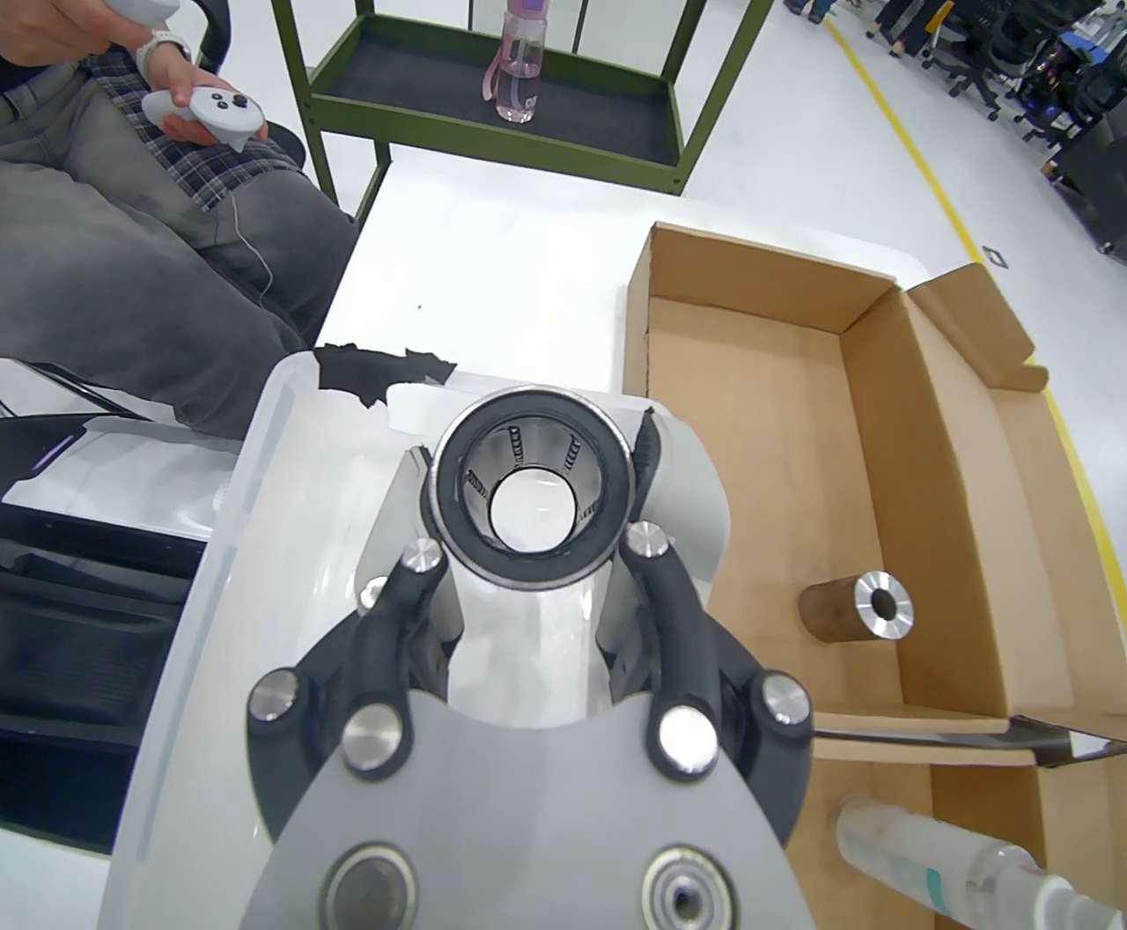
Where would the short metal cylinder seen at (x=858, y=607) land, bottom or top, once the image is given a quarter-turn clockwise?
bottom
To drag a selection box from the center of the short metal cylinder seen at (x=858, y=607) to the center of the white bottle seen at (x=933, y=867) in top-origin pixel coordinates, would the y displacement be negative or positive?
positive
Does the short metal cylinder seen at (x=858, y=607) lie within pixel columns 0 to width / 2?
no
